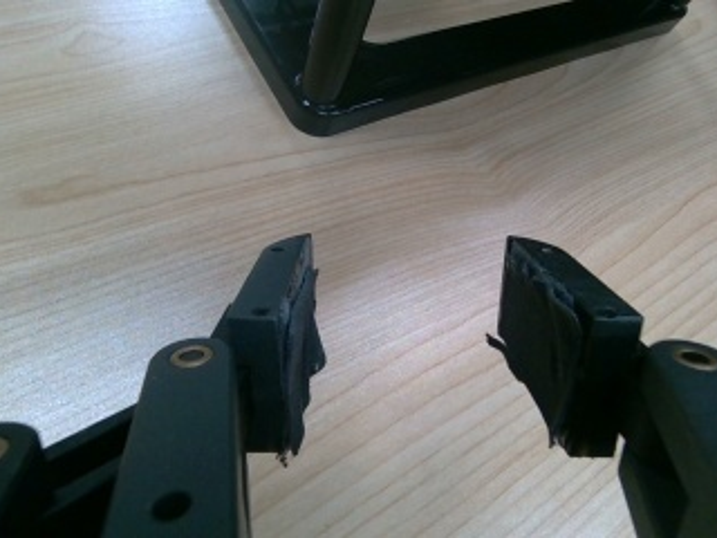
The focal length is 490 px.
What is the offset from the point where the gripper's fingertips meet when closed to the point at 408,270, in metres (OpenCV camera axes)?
(0.008, -0.002, 0.069)

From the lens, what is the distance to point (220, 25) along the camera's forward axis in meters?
0.202

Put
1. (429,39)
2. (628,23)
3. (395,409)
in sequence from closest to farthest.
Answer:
(395,409)
(429,39)
(628,23)

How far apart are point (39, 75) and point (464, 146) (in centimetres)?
16.5

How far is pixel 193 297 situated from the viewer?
0.155 metres

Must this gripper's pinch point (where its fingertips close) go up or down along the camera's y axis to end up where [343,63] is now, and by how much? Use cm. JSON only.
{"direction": "up", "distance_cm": 7.3}

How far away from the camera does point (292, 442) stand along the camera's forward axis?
83 mm

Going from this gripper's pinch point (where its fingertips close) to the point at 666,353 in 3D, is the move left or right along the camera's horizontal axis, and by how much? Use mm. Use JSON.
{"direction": "right", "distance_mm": 33}

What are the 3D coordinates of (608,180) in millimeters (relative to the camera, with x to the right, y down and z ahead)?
(119, -42, 230)

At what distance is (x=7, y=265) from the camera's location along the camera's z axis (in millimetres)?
143

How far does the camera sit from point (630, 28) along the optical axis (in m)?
0.269

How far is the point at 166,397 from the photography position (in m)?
0.063

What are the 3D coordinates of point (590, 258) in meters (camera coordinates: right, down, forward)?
(0.100, -0.004, 0.208)

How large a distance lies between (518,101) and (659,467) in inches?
8.02

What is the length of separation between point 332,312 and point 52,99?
12.2 cm

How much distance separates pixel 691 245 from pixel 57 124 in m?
0.271

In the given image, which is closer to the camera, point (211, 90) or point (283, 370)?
point (283, 370)

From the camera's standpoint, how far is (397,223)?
0.188 meters

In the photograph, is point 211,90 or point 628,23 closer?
point 211,90

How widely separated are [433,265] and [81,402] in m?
0.123

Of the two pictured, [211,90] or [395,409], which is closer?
[395,409]

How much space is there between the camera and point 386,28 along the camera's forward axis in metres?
0.229

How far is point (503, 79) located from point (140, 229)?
0.179 m

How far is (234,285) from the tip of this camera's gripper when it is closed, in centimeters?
7.1

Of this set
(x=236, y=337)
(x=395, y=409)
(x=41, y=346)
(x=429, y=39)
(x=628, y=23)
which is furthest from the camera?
(x=628, y=23)

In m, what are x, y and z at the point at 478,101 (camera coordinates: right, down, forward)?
(0.056, -0.078, 0.227)

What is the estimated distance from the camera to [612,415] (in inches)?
3.02
